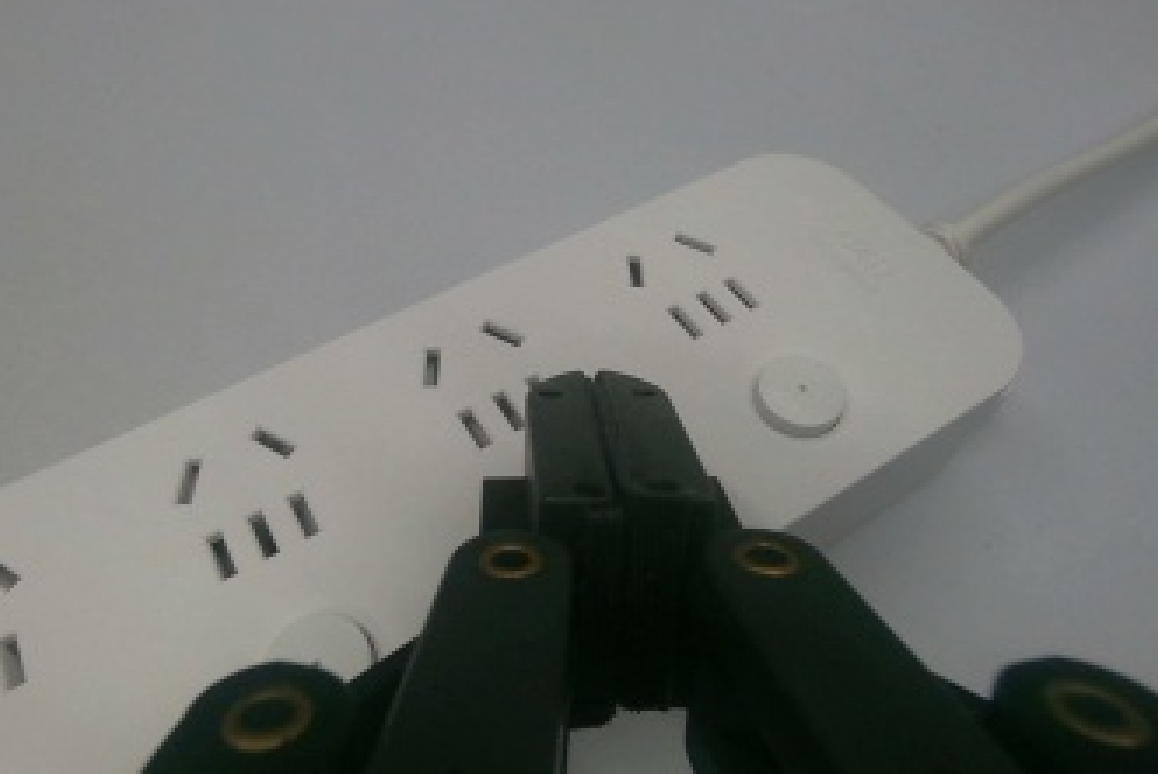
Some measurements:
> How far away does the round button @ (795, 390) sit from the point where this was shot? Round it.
12 centimeters
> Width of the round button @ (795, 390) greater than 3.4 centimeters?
no
